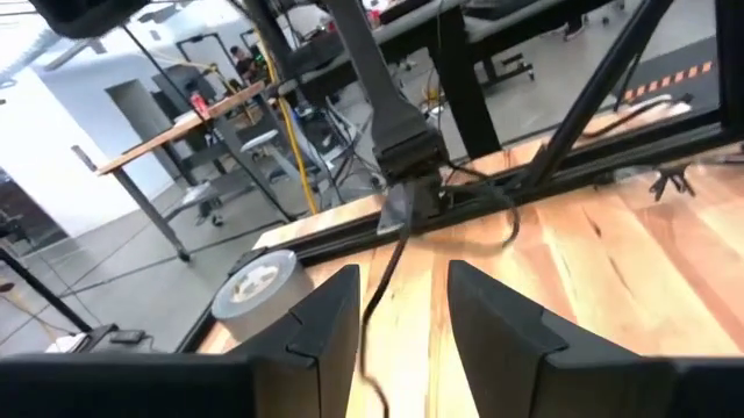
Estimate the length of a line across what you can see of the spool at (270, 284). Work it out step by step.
True span ≈ 12.6 cm
Endpoints: (219, 322), (299, 264)
Span in pixels = √((299 − 219)² + (322 − 264)²) = 99 px
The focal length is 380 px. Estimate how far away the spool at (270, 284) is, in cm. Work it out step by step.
Depth = focal length × true span / span in pixels = 380 × 12.6 / 99 = 48.4 cm
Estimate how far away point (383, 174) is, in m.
0.485
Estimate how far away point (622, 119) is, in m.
0.526
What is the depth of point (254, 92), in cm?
264.9
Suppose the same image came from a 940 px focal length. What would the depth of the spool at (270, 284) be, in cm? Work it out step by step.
Depth = focal length × true span / span in pixels = 940 × 12.6 / 99 = 119.6 cm
